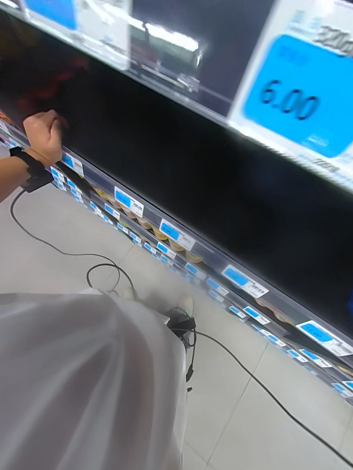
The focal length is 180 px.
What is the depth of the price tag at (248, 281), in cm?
33.6
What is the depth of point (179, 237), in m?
0.362
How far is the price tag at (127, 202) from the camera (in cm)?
39.0
